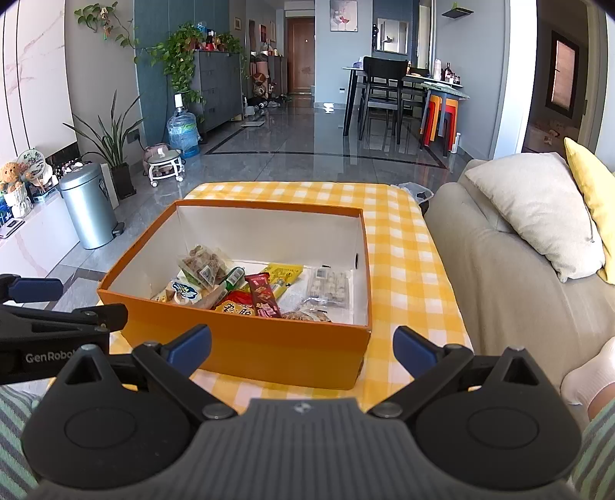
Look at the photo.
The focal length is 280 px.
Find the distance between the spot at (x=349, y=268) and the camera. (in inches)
That's 17.6 in.
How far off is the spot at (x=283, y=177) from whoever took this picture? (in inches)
It's 71.1 in away.
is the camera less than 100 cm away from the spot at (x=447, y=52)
no
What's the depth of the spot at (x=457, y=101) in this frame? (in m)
Estimated at 2.035 m.
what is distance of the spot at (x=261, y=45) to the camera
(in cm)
About 421.4 cm.
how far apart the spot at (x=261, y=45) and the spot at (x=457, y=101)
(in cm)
397.4 cm or so.
